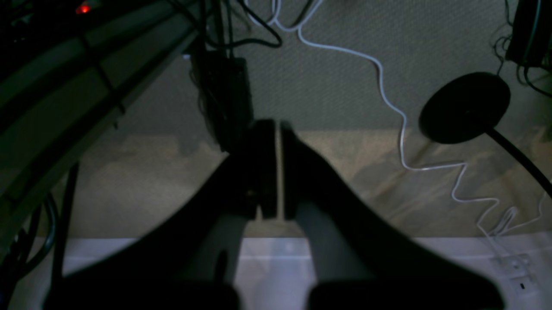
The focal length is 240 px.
the spot at 493,172 camera distance ... 75 centimeters
depth of the spot at 396,43 ... 52 centimeters
the spot at 324,113 distance from lens ... 62 centimeters
lens-to-spot at 531,207 distance ... 86 centimeters
extra camera distance the spot at 374,82 compared to the spot at 272,20 ... 8 centimeters
dist the spot at 416,43 to the spot at 531,207 ... 85 centimeters
camera range to the spot at 416,43 ... 52 centimeters
spatial distance the spot at 272,20 to the spot at 396,43 ... 27 centimeters
